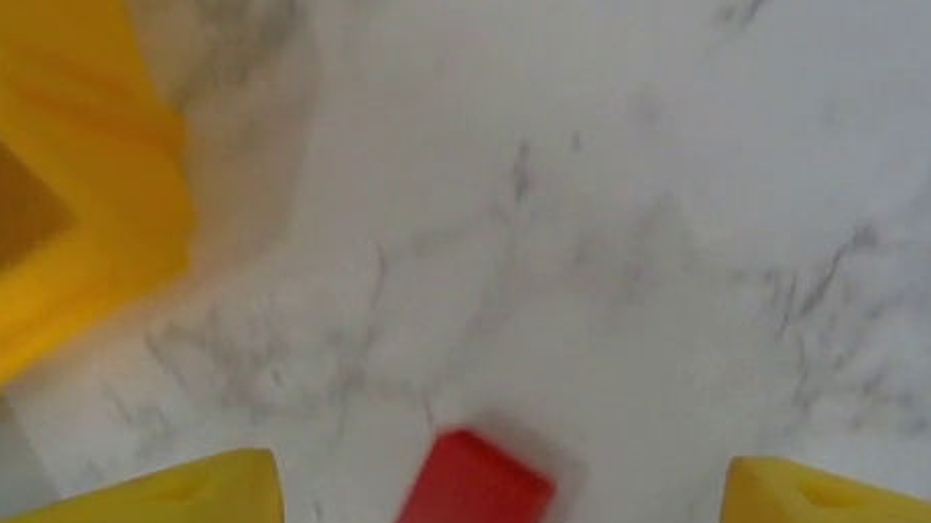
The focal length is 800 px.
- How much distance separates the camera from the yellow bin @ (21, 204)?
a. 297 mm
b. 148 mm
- a.
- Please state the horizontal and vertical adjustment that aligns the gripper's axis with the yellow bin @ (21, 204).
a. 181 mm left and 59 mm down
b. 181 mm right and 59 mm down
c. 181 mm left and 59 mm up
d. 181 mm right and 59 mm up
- a.
